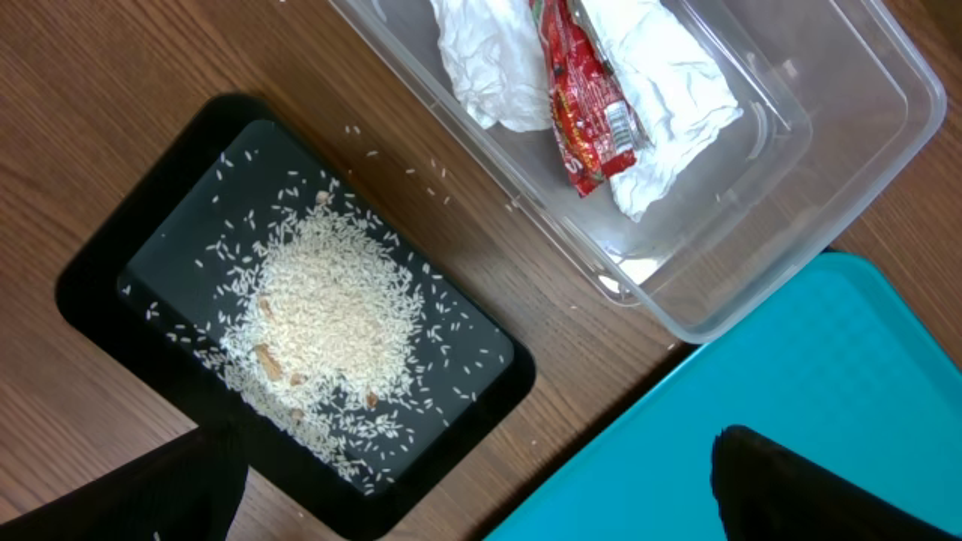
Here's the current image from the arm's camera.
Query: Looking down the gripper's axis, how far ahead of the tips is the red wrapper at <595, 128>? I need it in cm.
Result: About 25.9 cm along the axis.
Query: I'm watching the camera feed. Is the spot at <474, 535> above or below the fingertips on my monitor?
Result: In the photo, the spot at <474, 535> is below the fingertips.
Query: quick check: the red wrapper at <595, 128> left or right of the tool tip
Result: Right, judging by the image.
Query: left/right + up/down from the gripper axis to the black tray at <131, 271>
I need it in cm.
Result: It's 24.7 cm left and 7.7 cm down in the gripper's frame.
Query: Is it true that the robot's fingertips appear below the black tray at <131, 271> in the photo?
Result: Yes.
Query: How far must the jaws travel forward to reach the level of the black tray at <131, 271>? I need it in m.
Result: The black tray at <131, 271>: 0.234 m.
